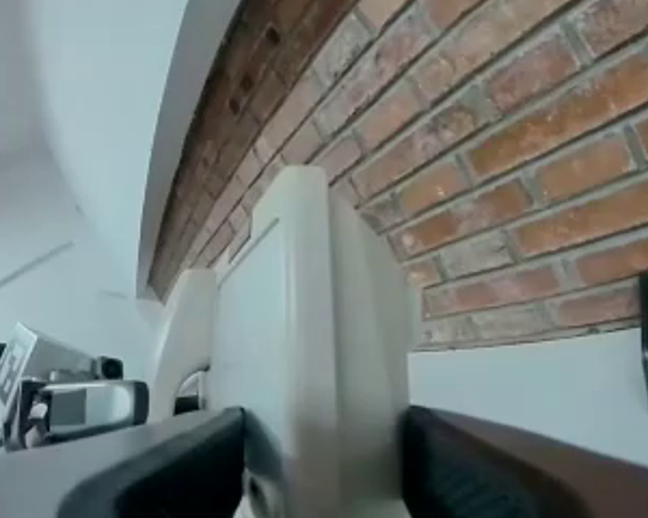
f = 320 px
The camera is separated from the surface at column 575, row 335 by 39.0 cm.
The surface at column 135, row 219 has a depth from the camera of 114.3 cm.
The surface at column 279, row 128 and the surface at column 208, row 119 differ in depth, and the closer of them is the surface at column 279, row 128.
Looking through the camera, the surface at column 130, row 247 is about 151.6 cm away.
The distance between the lens and the surface at column 556, row 210 is 34.0 cm.
The surface at column 132, row 294 lies at roughly 251.6 cm from the camera.
The surface at column 132, row 294 lies at a distance from the surface at column 556, row 210 of about 290.5 cm.
